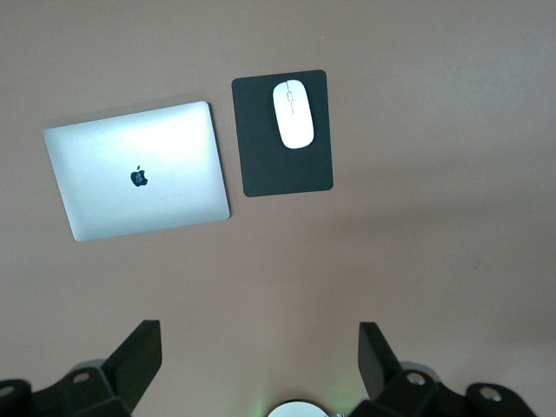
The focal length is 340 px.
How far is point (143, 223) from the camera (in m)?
0.63
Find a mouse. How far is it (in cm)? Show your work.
Location: (292, 109)
Edge pixels: (286, 81), (300, 147)
Apparent size = sqrt((300 - 286)^2 + (147 - 81)^2) = 67 px
Physical size: about 11.3 cm
Distance from the camera = focal length * physical size / apparent size = 340 * 11.3 / 67 = 57.3 cm
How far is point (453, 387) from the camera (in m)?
0.70
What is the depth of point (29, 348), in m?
0.69
